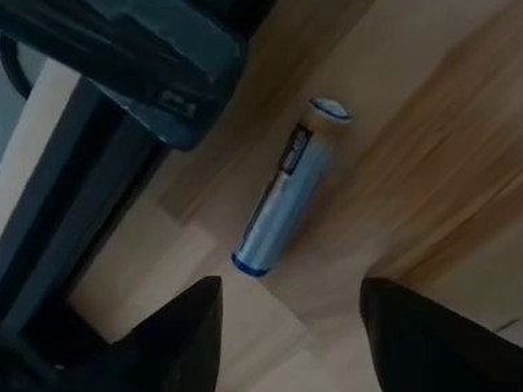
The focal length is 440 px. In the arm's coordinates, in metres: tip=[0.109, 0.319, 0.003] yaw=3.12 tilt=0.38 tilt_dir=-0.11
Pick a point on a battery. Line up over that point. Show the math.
Battery: at (287, 186)
Where the gripper would land: (294, 290)
Error right in the image ≈ 0.000 m
Error up in the image ≈ 0.029 m
Image right, in the arm's axes = (cos(yaw), sin(yaw)) = (cos(3.12), sin(3.12)) = (-1.000, 0.022)
Image up, in the arm's axes = (-sin(yaw), cos(yaw)) = (-0.022, -1.000)
Move = error right × image right + error up × image up = 0.000 × (-1.000, 0.022) + 0.029 × (-0.022, -1.000) = (-0.001, -0.029) m
New position = tip + move = (0.109, 0.319) + (-0.001, -0.029) = (0.108, 0.290) m
Distance to move = √((-0.001)² + (-0.029)²) = 0.029 m
Lined up to begin with (within 0.02 m)? 0.029 ≥ 0.02, so no
